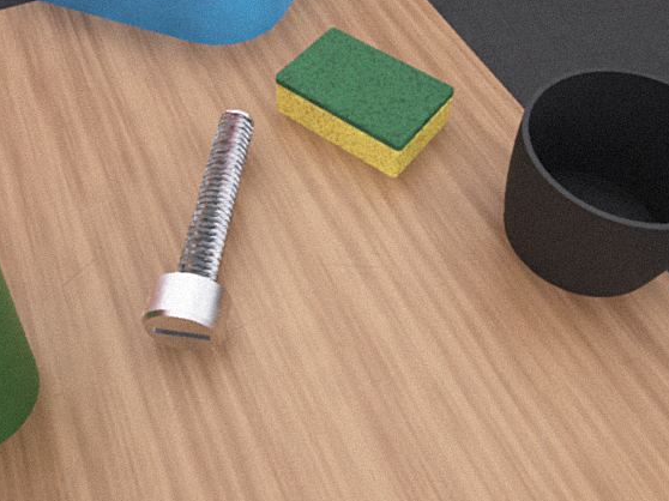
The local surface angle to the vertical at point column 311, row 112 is 1°.
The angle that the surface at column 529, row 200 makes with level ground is 86°.
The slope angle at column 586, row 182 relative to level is 0°.
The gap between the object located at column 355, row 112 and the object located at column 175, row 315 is 1.1 inches.
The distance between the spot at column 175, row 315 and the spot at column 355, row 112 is 5.9 inches.
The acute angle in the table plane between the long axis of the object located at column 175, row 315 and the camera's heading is 3°.
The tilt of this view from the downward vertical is 32°.
